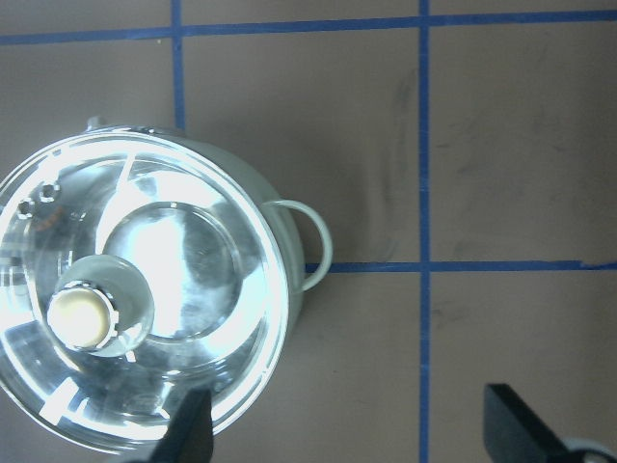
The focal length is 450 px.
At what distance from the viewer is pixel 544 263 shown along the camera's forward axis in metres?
0.442

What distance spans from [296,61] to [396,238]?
0.201 metres

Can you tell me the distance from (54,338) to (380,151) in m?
0.335

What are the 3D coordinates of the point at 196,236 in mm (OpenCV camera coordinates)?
(-111, 8, 418)

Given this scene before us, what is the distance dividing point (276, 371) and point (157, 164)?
243 mm

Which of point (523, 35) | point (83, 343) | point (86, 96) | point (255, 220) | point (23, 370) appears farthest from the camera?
point (86, 96)

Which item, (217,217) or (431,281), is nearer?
(217,217)

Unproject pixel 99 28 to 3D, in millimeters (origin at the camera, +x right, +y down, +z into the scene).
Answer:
(-215, -200, 444)

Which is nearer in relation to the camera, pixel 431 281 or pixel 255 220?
pixel 255 220

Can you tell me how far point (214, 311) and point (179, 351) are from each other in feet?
0.155

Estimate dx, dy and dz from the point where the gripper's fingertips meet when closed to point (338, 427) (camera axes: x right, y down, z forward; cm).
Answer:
(1.5, 14.9, 30.8)

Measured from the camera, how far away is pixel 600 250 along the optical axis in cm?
43.8

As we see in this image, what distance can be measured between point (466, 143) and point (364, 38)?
0.142 m

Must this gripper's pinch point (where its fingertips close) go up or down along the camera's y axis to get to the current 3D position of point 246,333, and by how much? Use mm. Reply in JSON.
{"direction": "down", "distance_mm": 32}

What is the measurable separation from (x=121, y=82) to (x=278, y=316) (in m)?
0.295

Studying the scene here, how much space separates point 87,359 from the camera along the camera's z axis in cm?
38.2

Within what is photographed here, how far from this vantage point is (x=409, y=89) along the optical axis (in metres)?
0.433

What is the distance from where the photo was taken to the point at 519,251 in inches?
17.40

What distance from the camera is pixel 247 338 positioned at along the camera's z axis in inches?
15.10

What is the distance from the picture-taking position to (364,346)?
0.459 meters

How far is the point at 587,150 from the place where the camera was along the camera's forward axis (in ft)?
1.410

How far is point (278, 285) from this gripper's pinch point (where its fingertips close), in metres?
0.172

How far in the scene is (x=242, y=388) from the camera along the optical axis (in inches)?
13.21

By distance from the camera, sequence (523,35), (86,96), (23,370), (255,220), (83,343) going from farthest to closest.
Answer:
(86,96)
(523,35)
(23,370)
(255,220)
(83,343)

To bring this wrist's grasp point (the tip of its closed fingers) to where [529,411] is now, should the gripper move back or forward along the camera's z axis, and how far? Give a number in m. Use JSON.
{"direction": "back", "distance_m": 0.035}

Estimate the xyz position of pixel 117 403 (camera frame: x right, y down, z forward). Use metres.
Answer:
(-0.163, 0.145, 0.367)

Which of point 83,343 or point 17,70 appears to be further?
point 17,70
